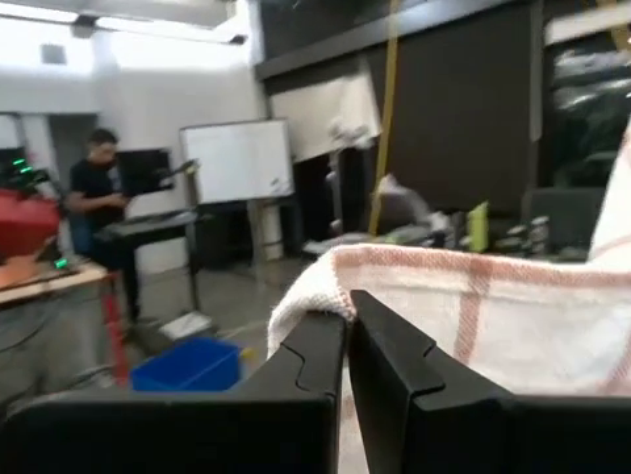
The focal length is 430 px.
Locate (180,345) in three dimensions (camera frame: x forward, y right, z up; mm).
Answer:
(2827, -909, -730)

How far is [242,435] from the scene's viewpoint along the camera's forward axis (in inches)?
1.37

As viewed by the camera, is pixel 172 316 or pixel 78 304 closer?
pixel 78 304

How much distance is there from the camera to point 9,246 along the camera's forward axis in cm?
262.9

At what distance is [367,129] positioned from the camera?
389.9 centimetres

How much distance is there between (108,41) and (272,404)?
173.11 inches

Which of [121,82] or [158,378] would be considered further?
[121,82]

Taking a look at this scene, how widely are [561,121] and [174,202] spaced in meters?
3.097

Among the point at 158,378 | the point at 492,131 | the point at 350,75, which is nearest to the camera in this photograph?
the point at 158,378

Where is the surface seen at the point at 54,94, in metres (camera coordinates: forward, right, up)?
(3.428, -2.151, 1.174)

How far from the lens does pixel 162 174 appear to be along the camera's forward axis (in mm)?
3503

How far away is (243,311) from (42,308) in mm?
1655

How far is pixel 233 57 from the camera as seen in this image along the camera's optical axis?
434.4 centimetres

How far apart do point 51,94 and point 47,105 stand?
104 millimetres

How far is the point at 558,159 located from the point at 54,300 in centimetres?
364.5

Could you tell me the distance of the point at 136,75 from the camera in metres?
3.807

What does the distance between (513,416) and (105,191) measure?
3.801 metres

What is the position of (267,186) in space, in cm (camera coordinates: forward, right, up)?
(414.4, -47.2, 49.1)

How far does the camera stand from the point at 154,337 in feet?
10.628

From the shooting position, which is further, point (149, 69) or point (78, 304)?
point (149, 69)

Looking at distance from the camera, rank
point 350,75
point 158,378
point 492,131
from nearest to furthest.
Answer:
point 158,378 → point 492,131 → point 350,75

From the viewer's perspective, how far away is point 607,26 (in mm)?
2729

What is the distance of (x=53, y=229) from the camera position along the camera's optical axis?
2806 millimetres
